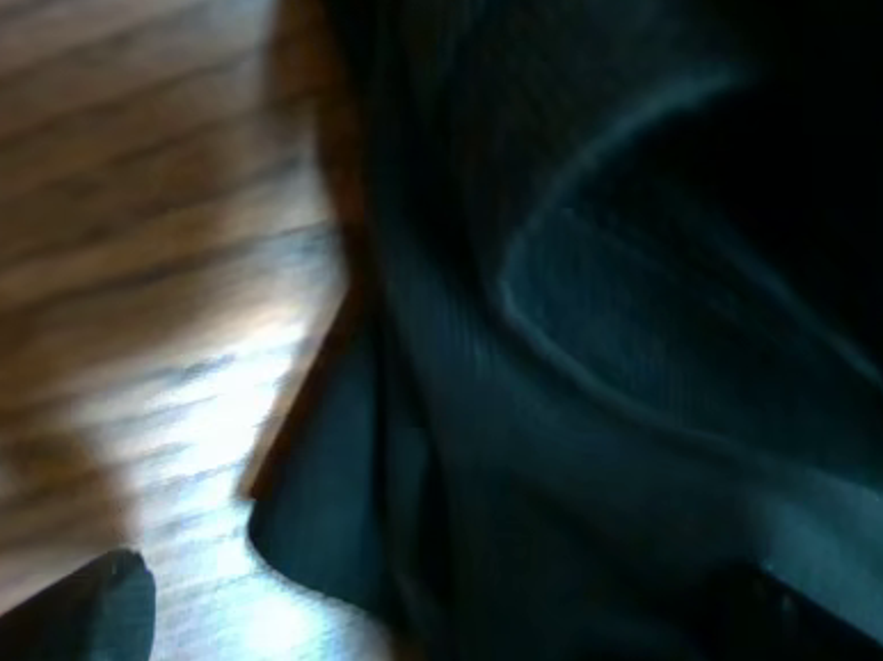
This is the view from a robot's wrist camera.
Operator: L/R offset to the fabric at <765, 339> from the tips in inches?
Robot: 1.6 in to the right or so.
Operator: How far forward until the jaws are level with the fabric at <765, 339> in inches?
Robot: The fabric at <765, 339> is 0.4 in ahead.
